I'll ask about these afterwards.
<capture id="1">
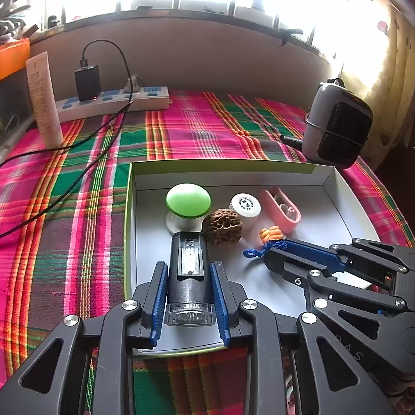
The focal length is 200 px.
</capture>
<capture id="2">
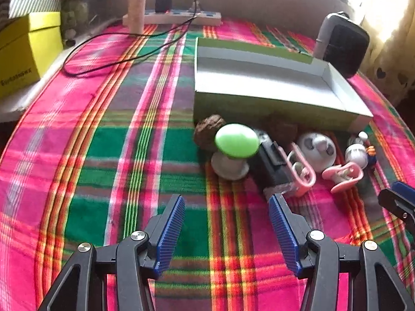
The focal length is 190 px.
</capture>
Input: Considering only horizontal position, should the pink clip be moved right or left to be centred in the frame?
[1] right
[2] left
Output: [2] left
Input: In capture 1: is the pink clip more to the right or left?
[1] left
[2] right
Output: [2] right
